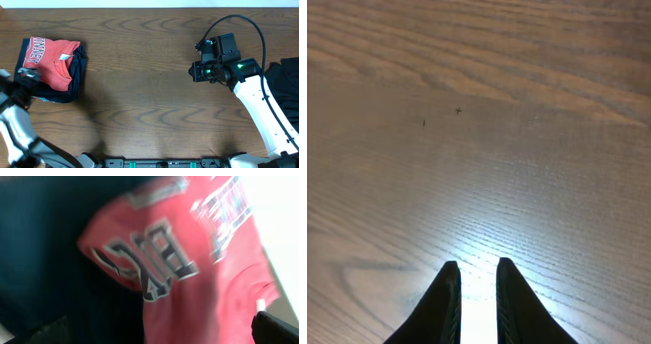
Can you tell how far the folded T-shirt near (196, 266) is from the camera? No need to be exact.
Answer: ~0.13 m.
So if I just push forward from here, do I pass within 0.04 m of the folded T-shirt near (196, 266)?
Answer: Yep.
